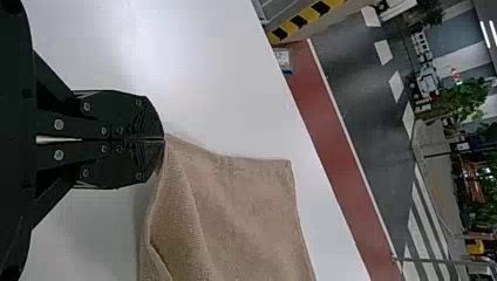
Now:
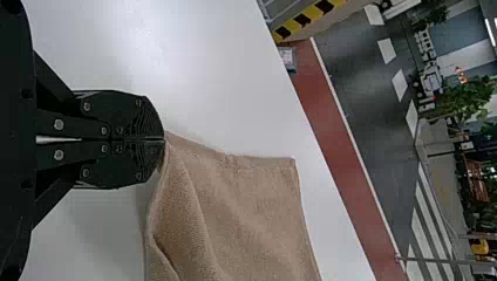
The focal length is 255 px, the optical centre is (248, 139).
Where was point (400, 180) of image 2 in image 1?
[396, 181]
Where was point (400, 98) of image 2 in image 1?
[397, 100]
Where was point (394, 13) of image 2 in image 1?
[390, 15]
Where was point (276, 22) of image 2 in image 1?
[272, 24]
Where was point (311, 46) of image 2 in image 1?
[308, 47]
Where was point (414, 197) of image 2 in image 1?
[410, 197]
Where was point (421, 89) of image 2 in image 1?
[417, 90]
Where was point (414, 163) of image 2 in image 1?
[410, 164]
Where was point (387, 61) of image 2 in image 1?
[384, 62]
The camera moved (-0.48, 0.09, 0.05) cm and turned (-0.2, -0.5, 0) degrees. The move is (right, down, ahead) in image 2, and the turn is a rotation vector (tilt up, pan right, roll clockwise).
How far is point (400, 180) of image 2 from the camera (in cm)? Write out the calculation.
Match in image 1: (396, 181)
Lens distortion: small
With the camera's turn undone = (396, 181) rotated by (0.2, 0.5, 0) degrees = (399, 180)
Parallax in x = 399 - 400 = -1 px, too small to triangulate
Estimated depth ~ 406.4 cm
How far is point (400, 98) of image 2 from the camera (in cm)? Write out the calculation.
Match in image 1: (397, 100)
Lens distortion: small
With the camera's turn undone = (397, 100) rotated by (0.2, 0.5, 0) degrees = (400, 99)
Parallax in y = 99 - 98 = 1 px, too small to triangulate
Estimated depth ~ 585.8 cm
